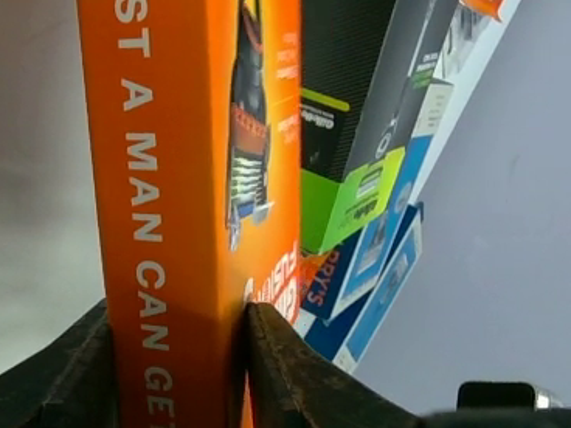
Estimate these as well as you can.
From where the picture was taken, pixel x=377, y=84 is about 29.8 cm away.
Between pixel x=562, y=14 and pixel x=290, y=340, the greater distance from the camera belongs to pixel x=562, y=14.
Along the camera's viewing axis, pixel x=219, y=107 is 10.9 cm out.
